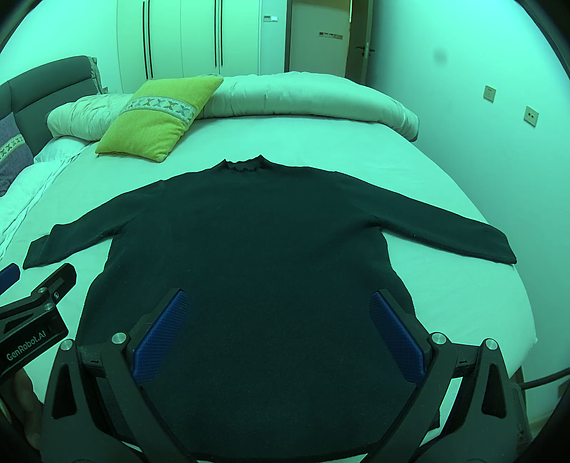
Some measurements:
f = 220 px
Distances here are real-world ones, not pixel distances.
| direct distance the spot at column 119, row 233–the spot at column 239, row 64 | 222.4 cm |
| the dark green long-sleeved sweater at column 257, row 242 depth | 32.4 cm |
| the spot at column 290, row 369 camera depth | 19.0 cm |
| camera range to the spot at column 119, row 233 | 31.8 cm |
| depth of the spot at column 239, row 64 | 173.1 cm |
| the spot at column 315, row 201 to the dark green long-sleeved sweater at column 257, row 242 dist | 14.9 cm |
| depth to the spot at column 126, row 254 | 27.9 cm |
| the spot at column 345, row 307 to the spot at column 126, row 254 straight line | 32.0 cm |
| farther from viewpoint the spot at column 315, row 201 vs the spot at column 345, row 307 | The spot at column 315, row 201 |
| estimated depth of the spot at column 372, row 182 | 49.8 cm |
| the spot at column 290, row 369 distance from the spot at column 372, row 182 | 45.7 cm |
